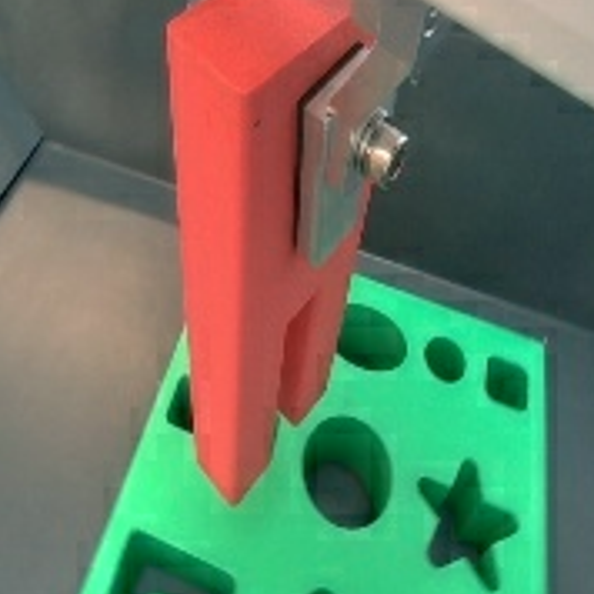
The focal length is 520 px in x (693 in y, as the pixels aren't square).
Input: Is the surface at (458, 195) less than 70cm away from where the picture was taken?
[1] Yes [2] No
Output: 1
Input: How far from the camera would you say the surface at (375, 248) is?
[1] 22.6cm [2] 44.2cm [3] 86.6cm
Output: 2
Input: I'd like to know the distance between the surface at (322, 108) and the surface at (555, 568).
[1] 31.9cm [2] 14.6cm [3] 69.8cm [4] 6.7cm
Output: 1
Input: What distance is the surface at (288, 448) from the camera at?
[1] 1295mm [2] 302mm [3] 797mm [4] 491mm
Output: 2
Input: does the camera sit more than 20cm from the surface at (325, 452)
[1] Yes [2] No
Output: 1
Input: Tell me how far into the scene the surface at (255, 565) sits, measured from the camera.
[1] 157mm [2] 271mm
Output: 2
